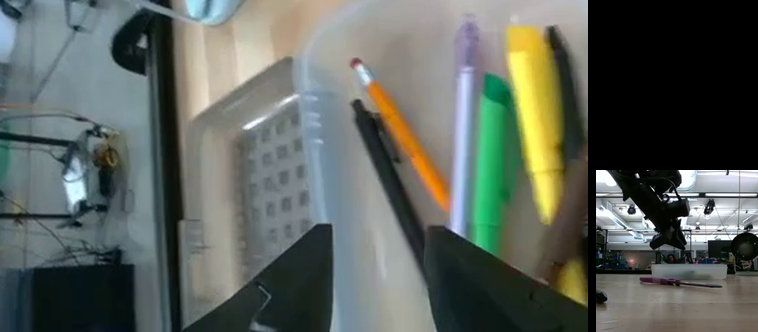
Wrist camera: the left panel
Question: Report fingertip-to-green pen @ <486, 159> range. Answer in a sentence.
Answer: The fingertips are 8.5 cm from the green pen @ <486, 159>.

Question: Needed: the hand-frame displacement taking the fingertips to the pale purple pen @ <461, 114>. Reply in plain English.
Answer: 4.1 cm to the right, 1.2 cm up and 8.8 cm forward, relative to the hand.

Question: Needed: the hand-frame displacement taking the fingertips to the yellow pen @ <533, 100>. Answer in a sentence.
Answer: 6.4 cm to the right, 2.1 cm up and 7.0 cm forward to get there.

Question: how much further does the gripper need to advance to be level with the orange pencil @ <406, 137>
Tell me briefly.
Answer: About 10.4 cm along the axis.

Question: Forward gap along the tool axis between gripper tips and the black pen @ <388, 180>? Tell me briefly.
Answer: About 10.1 cm along the axis.

